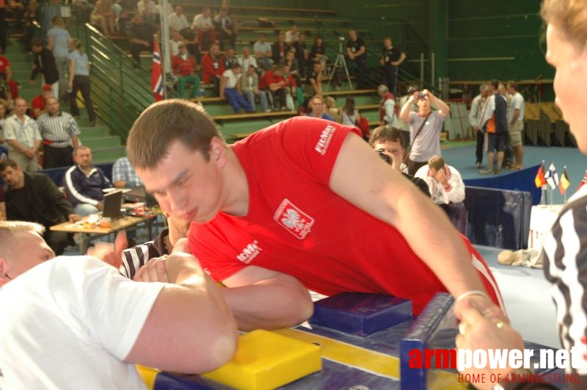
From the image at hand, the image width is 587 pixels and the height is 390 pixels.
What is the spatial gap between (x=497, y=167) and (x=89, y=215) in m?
9.44

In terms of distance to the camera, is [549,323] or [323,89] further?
[323,89]

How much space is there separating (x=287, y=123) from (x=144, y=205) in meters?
7.39

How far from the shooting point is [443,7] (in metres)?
23.6

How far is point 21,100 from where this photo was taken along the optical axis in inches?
436

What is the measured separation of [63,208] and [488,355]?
335 inches

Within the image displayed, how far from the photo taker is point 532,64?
21516 mm

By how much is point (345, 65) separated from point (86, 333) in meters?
20.0

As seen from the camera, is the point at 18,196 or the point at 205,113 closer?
the point at 205,113

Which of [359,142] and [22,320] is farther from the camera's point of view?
[359,142]

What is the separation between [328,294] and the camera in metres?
2.56

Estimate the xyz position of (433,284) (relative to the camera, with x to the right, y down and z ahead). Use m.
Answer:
(0.51, 0.33, 2.40)

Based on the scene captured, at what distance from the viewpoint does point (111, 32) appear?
55.1 feet

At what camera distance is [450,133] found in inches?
806

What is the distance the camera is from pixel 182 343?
158cm

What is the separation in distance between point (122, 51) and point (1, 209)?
880cm

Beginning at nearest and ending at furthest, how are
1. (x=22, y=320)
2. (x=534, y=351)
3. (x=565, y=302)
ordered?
(x=565, y=302) < (x=22, y=320) < (x=534, y=351)

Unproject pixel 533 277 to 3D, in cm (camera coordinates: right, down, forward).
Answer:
(267, 93, 734)

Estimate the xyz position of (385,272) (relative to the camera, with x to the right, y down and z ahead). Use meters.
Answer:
(0.33, 0.28, 2.35)

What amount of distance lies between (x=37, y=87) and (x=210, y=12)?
23.9ft

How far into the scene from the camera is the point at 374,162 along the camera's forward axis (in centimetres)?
208

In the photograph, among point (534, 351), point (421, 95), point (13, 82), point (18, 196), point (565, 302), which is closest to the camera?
point (565, 302)

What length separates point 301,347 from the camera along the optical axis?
6.07 ft
